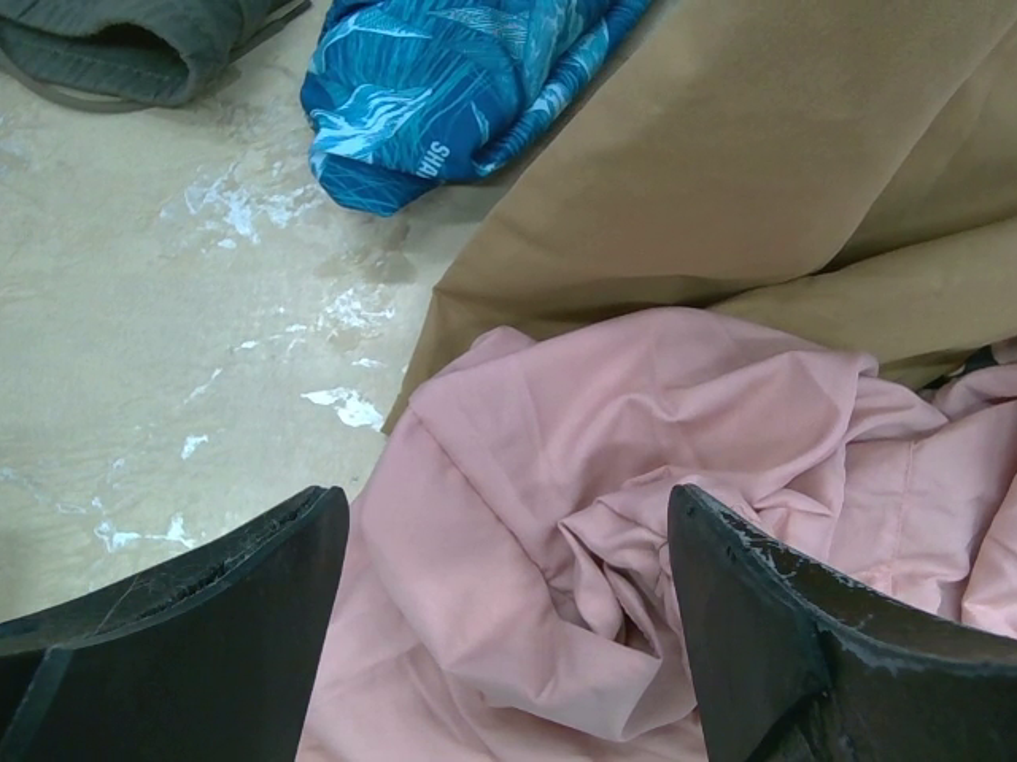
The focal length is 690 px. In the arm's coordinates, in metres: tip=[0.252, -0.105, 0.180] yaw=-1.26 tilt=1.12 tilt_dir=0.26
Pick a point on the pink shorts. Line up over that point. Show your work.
Pink shorts: at (622, 461)
Where the gripper would land: (483, 537)
Error right in the image: about 0.051 m
Error up in the image: about 0.029 m
Image right, in the arm's axes = (cos(yaw), sin(yaw)) = (cos(-1.26), sin(-1.26)) = (0.306, -0.952)
Image up, in the arm's axes = (-sin(yaw), cos(yaw)) = (0.952, 0.306)
Move = error right * image right + error up * image up = 0.051 * (0.306, -0.952) + 0.029 * (0.952, 0.306) = (0.043, -0.040) m
New position = tip + move = (0.252, -0.105) + (0.043, -0.040) = (0.295, -0.145) m
Length of the move = sqrt(0.043^2 + (-0.040)^2) = 0.059 m
Lined up to begin with (within 0.02 m)? 0.059 >= 0.02, so no
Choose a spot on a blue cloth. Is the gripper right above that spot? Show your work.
Blue cloth: at (445, 78)
Where the gripper would land: (483, 537)
Error right in the image: about -0.022 m
Error up in the image: about 0.196 m
Image right, in the arm's axes = (cos(yaw), sin(yaw)) = (cos(-1.26), sin(-1.26)) = (0.306, -0.952)
Image up, in the arm's axes = (-sin(yaw), cos(yaw)) = (0.952, 0.306)
Move = error right * image right + error up * image up = -0.022 * (0.306, -0.952) + 0.196 * (0.952, 0.306) = (0.180, 0.081) m
New position = tip + move = (0.252, -0.105) + (0.180, 0.081) = (0.432, -0.024) m
Length of the move = sqrt(0.180^2 + 0.081^2) = 0.197 m
Lined up (within 0.02 m)? 0.197 >= 0.02, so no
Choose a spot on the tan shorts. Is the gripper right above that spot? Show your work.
Tan shorts: at (842, 177)
Where the gripper would land: (483, 537)
Error right in the image: about 0.102 m
Error up in the image: about 0.103 m
Image right, in the arm's axes = (cos(yaw), sin(yaw)) = (cos(-1.26), sin(-1.26)) = (0.306, -0.952)
Image up, in the arm's axes = (-sin(yaw), cos(yaw)) = (0.952, 0.306)
Move = error right * image right + error up * image up = 0.102 * (0.306, -0.952) + 0.103 * (0.952, 0.306) = (0.129, -0.066) m
New position = tip + move = (0.252, -0.105) + (0.129, -0.066) = (0.381, -0.171) m
Length of the move = sqrt(0.129^2 + (-0.066)^2) = 0.145 m
Lined up (within 0.02 m)? 0.145 >= 0.02, so no
